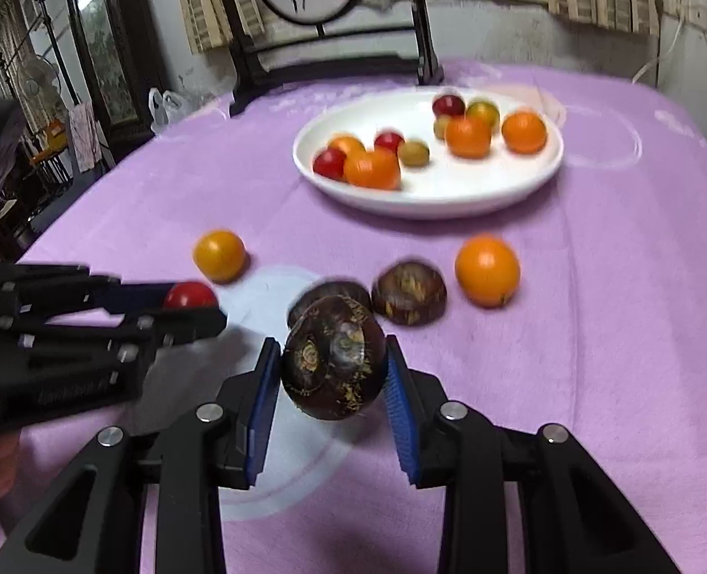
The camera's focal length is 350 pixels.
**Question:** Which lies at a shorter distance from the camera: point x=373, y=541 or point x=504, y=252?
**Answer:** Point x=373, y=541

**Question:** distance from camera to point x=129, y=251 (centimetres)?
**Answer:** ~29.7cm

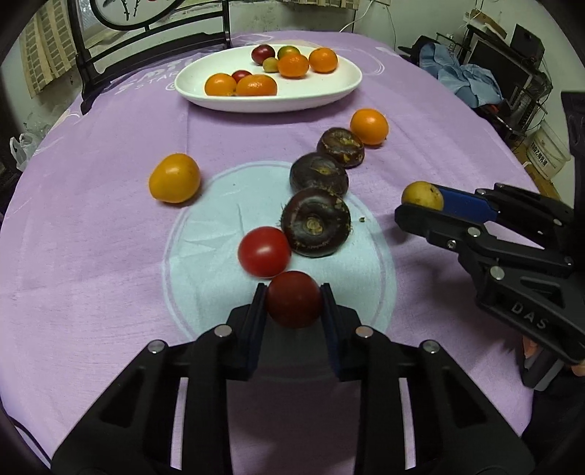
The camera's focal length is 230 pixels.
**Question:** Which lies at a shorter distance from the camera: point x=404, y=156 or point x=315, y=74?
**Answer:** Point x=404, y=156

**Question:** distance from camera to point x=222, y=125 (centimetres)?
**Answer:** ~21.0cm

